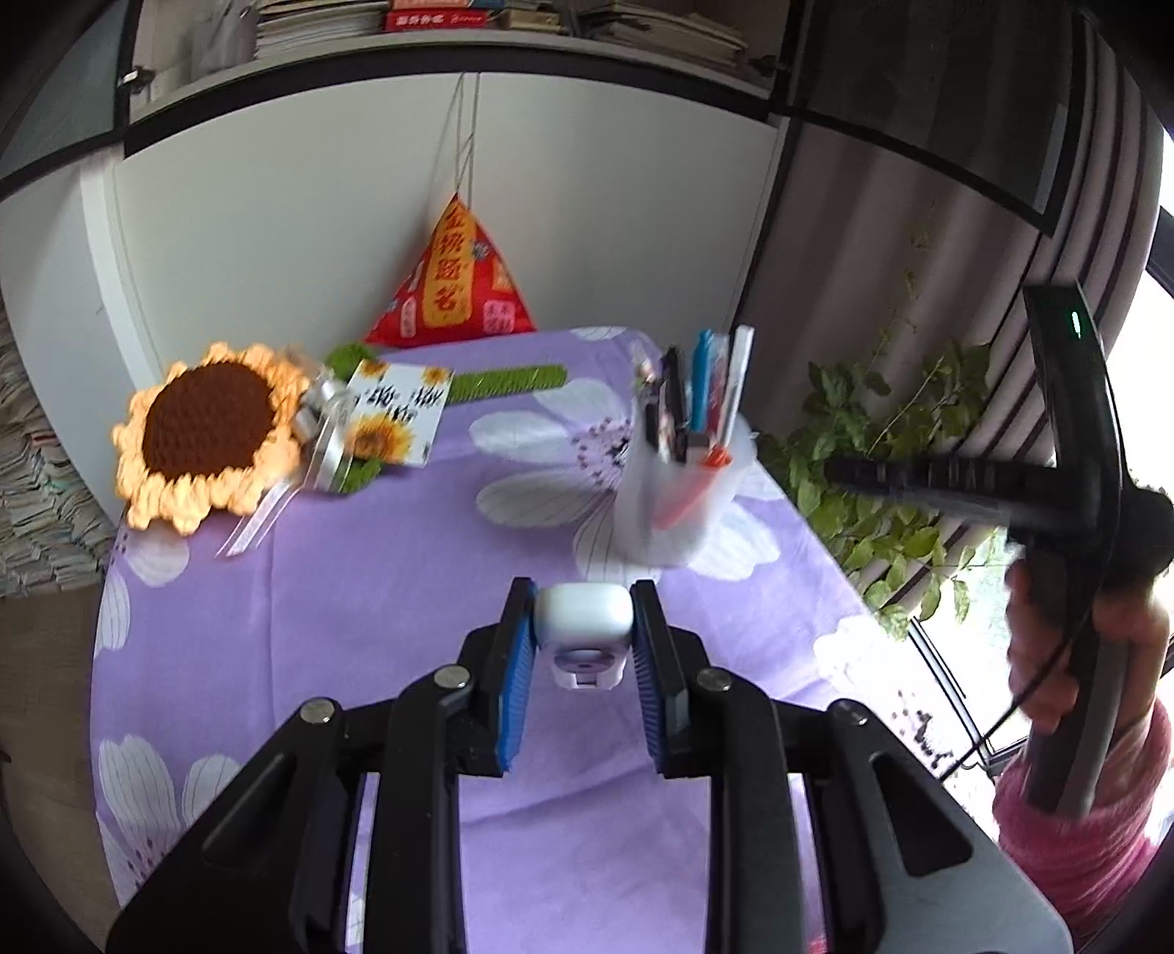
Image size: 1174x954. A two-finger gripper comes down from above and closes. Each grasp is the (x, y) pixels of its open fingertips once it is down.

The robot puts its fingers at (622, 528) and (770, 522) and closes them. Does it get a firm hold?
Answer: No

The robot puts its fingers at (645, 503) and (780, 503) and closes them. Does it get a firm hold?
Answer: No

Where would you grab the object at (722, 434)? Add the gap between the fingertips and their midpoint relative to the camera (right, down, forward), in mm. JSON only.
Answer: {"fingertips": [[616, 423], [756, 433]], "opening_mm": 90, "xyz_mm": [60, -30, 261]}

